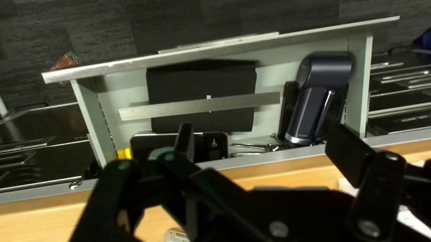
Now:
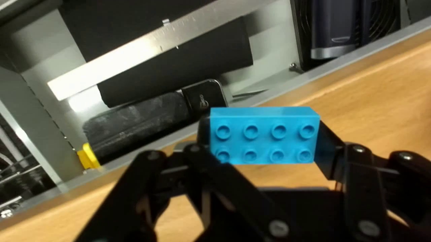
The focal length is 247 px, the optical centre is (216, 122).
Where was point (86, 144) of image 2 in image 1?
[128, 149]
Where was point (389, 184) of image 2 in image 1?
on the gripper
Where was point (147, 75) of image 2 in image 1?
[185, 121]
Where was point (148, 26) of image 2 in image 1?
[197, 96]
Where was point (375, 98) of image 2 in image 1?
hidden
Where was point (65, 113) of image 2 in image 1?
[118, 125]
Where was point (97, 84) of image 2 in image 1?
[151, 118]
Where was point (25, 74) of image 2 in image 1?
[100, 94]
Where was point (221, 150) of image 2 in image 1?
hidden
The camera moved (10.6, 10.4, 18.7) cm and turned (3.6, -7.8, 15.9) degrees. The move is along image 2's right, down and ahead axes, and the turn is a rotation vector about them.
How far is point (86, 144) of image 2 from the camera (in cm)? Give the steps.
In image 1: (128, 149)
Lens distortion: small
Without the rotation = (128, 149) rotated by (-3.6, 7.8, -15.9) degrees = (176, 181)
Shift in x = 176 − 86 = 90 px
Pixels from centre = 176 − 216 = -40 px
Depth = (focal length × move right − pixels from centre × move ahead) / shift = (247 × 10.6 − (-40) × 18.7) / 90 = (2618.2 − (-748)) / 90 = 3366.2 / 90 = 37.4 cm
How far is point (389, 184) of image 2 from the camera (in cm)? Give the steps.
In image 1: it moves with the camera, so can't triangulate
Depth by eye ≈ 11.5 cm
